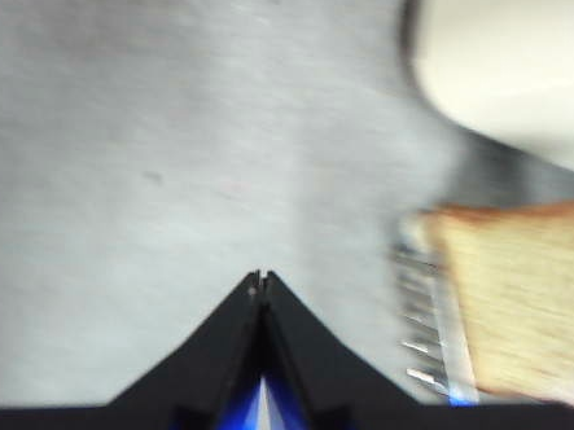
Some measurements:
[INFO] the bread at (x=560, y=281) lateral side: right
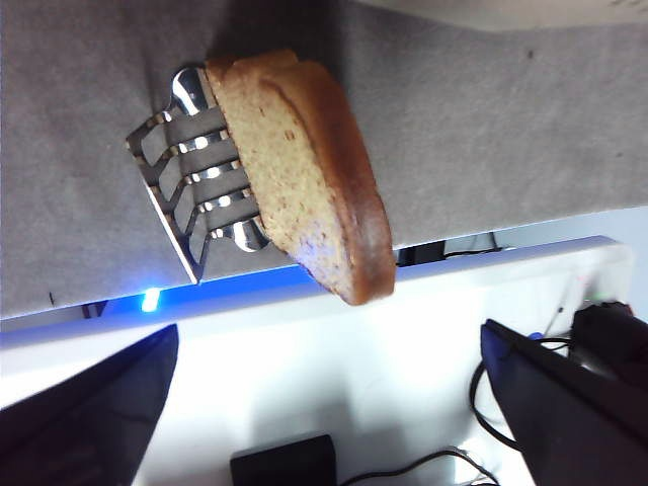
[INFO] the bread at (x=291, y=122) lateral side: left
